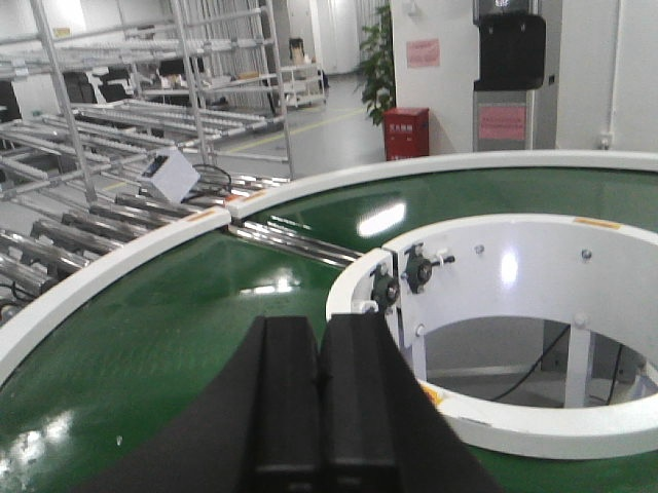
Prompt: what depth is point 486,213 at
Measure in meters. Number only.
Response: 1.191

Prompt: how far away is point 586,467 from the camera in this shot
Measure in meters. Number only.
Response: 0.516

Prompt: Which is the more faraway one, point 607,41 or point 212,356?
Response: point 607,41

Prompt: At what distance from the camera does point 565,183 appear in meters? Number only.
Response: 1.314

Prompt: Work out how far point 527,260 is from the camera's viewpoint. Measure in meters. Number only.
Response: 1.048

Prompt: Quick one: depth of point 225,410 in meters? Number only.
Response: 0.088

Prompt: Estimate the real-world distance between point 486,213 and point 565,183. Measure in meters. Number only.
Response: 0.283

